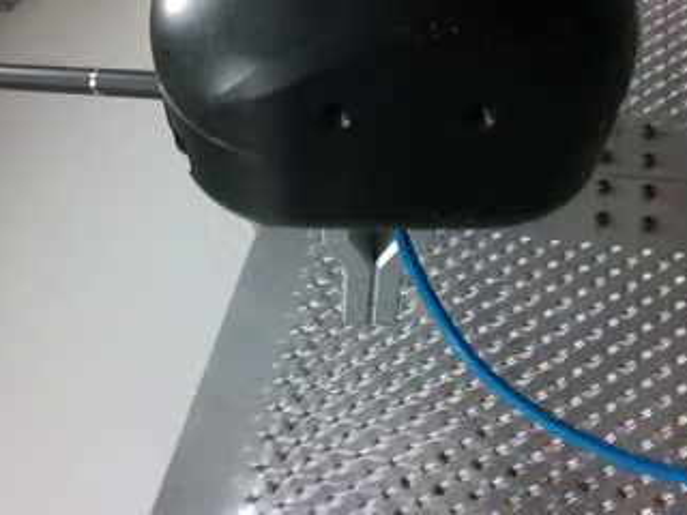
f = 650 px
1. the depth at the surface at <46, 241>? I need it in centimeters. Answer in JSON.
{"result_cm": 143.5}
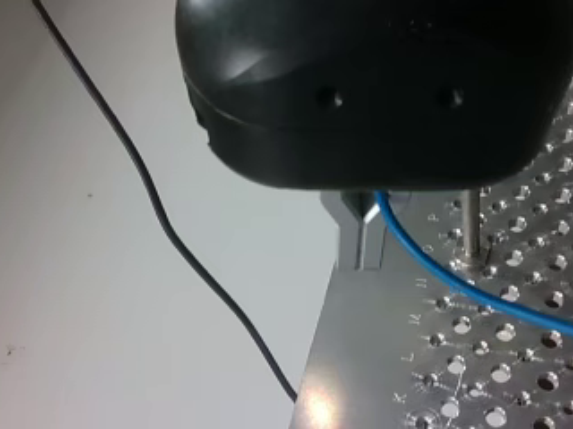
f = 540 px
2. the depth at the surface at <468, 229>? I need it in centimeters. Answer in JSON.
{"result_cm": 25.1}
